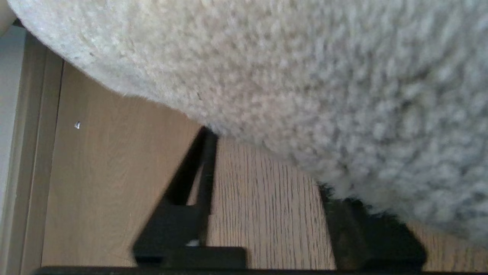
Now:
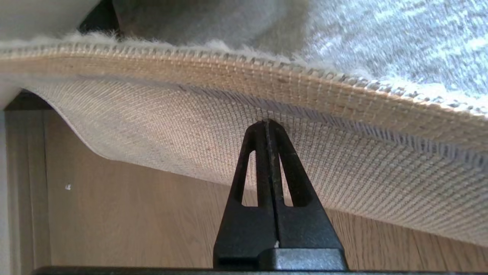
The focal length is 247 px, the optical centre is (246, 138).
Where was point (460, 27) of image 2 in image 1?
out of view
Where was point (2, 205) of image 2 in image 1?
[8, 131]
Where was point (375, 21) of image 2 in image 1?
out of view
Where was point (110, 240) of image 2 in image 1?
[111, 190]
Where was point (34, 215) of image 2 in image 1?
[38, 149]
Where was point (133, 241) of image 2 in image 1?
[136, 196]
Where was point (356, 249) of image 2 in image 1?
[446, 258]
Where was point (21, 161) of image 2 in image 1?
[35, 89]
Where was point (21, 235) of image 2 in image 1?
[22, 166]
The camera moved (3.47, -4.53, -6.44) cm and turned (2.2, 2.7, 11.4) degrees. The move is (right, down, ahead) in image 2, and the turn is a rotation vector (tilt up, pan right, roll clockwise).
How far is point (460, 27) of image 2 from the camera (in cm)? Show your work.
Same point in image 1: out of view, so can't triangulate
Estimated depth ≈ 18.3 cm
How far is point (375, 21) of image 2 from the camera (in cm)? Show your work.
Same point in image 1: out of view, so can't triangulate
Estimated depth ≈ 21.6 cm
